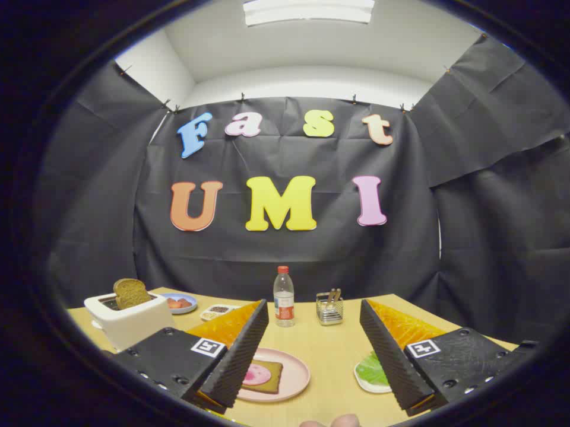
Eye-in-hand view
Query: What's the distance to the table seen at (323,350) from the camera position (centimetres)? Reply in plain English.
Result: About 33.6 centimetres.
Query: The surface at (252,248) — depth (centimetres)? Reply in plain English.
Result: The depth is 93.9 centimetres.
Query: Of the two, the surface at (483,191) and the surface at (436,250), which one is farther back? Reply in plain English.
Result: the surface at (436,250)
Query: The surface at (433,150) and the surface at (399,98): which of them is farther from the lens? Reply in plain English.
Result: The surface at (399,98) sits farther back.
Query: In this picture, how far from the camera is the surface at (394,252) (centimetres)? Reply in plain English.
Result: 89.8 centimetres, roughly.
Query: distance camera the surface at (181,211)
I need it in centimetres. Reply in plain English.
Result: Approximately 97.3 centimetres.
